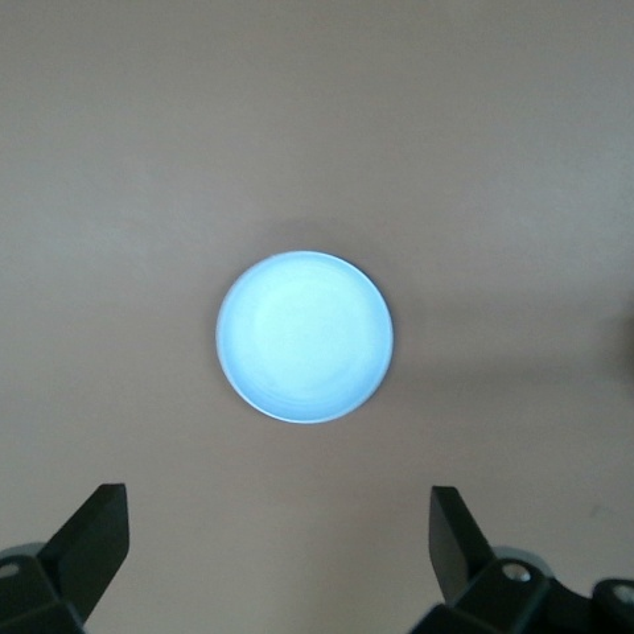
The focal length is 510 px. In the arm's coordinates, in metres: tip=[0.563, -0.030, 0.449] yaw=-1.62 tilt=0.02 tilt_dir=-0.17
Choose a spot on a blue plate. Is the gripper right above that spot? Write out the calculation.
Blue plate: pixel (304, 337)
Spot straight below the gripper: (301, 348)
Gap right in the picture ~ 0.003 m
Gap up in the picture ~ 0.013 m
Picture right, in the arm's axes = (cos(yaw), sin(yaw)) = (cos(-1.62), sin(-1.62)) = (-0.049, -0.999)
Picture up, in the arm's axes = (-sin(yaw), cos(yaw)) = (0.999, -0.049)
Move = gap right * picture right + gap up * picture up = 0.003 * (-0.049, -0.999) + 0.013 * (0.999, -0.049) = (0.013, -0.004) m
New position = tip + move = (0.563, -0.030) + (0.013, -0.004) = (0.576, -0.034) m
Distance to move = sqrt(0.013**2 + (-0.004)**2) = 0.014 m
Lined up (within 0.02 m)? 0.014 < 0.02, so yes
